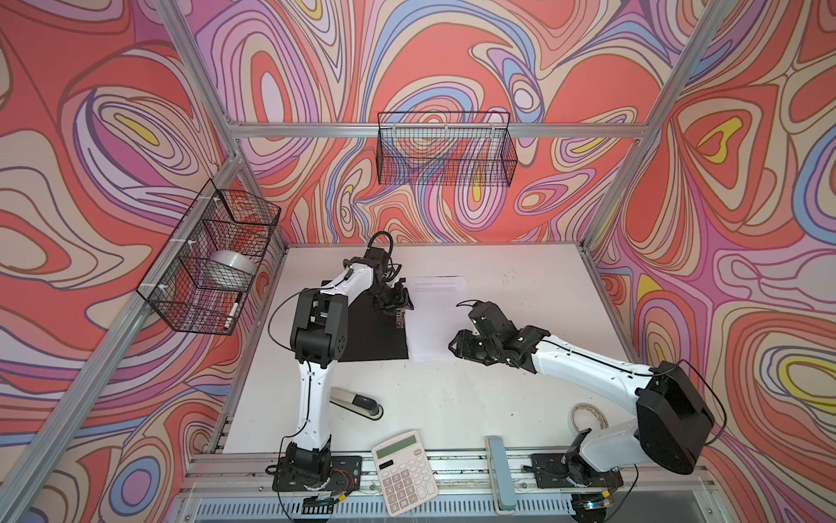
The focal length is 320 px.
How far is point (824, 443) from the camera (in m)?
0.533
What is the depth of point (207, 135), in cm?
85.1
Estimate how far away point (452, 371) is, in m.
0.913
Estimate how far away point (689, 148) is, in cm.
80.4
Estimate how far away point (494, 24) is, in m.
0.774
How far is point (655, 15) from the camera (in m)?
0.752
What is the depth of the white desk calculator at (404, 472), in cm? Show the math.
Edge pixels: (379, 481), (428, 464)
Real span ≈ 11.7 cm
Span in pixels = sqrt((428 - 379)^2 + (481 - 464)^2) = 52 px
Distance from the camera = focal length * real span / span in pixels = 320 * 11.7 / 52 = 72.0 cm
